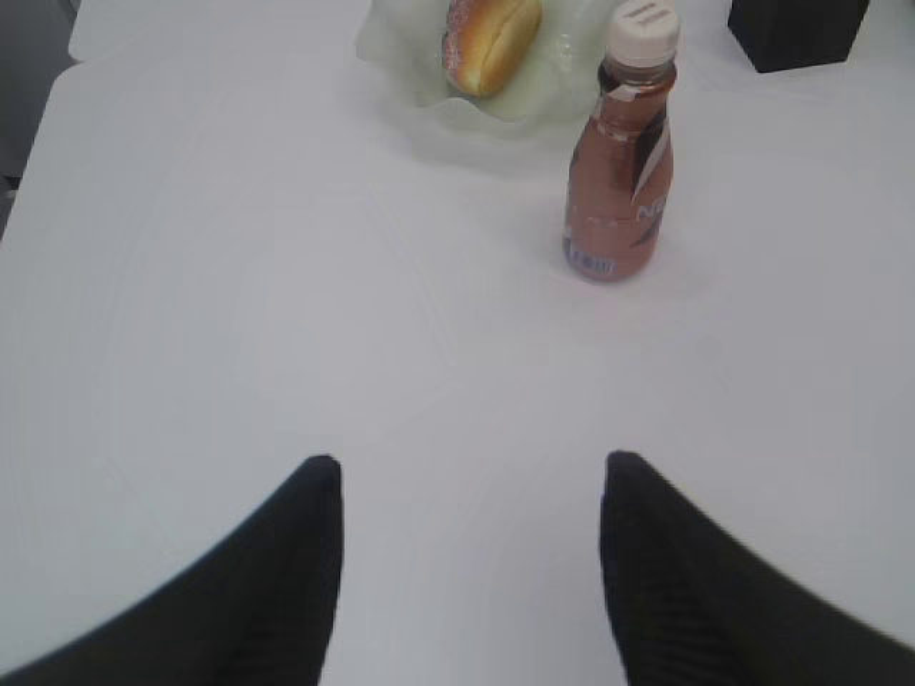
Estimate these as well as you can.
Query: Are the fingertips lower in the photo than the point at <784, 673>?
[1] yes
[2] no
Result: [2] no
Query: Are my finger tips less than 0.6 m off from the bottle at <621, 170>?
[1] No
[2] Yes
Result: [2] Yes
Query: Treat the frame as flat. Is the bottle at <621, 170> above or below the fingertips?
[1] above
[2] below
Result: [1] above
